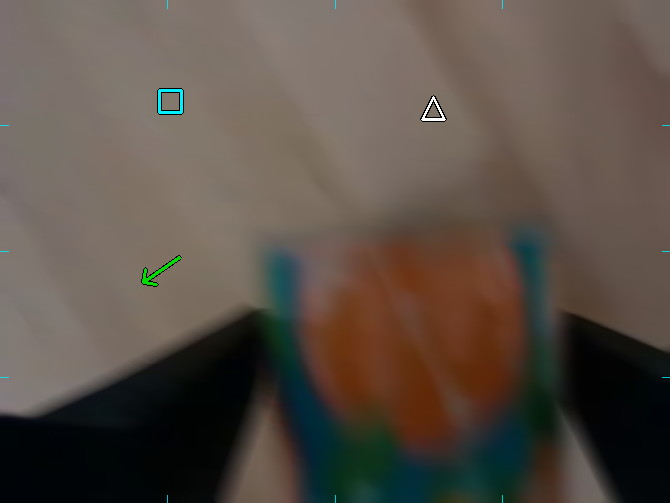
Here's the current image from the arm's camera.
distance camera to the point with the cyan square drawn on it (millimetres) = 143
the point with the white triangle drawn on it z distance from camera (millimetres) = 130
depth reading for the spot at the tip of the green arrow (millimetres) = 145
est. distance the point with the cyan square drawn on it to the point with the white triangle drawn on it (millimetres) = 80
